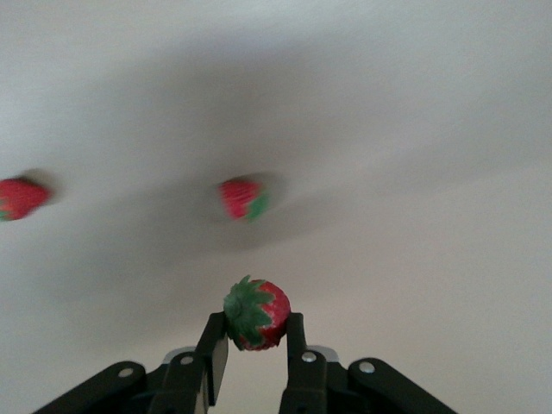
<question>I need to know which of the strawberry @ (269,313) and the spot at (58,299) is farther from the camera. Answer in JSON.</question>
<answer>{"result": "spot at (58,299)"}</answer>
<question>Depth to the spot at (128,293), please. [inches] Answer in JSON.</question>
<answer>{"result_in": 12.4}</answer>
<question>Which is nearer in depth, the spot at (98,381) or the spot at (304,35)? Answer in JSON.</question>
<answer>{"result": "spot at (98,381)"}</answer>
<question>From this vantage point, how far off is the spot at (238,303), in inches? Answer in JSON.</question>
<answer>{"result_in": 6.1}</answer>
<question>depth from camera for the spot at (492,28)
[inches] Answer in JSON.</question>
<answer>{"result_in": 8.3}</answer>
